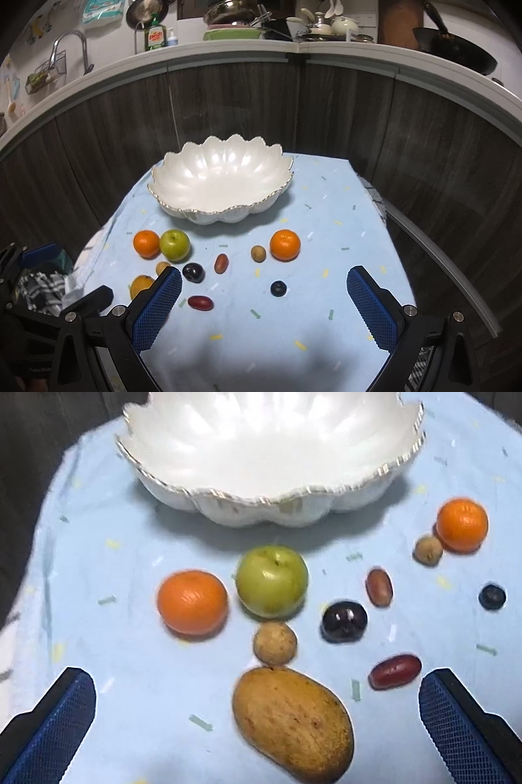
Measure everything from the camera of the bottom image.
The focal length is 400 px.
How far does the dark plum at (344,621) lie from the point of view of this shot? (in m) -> 0.239 metres
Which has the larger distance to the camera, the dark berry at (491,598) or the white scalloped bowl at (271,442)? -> the white scalloped bowl
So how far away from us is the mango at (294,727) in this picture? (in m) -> 0.183 metres
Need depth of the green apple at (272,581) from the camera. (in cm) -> 24.4 centimetres
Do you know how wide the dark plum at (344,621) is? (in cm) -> 2.9 centimetres
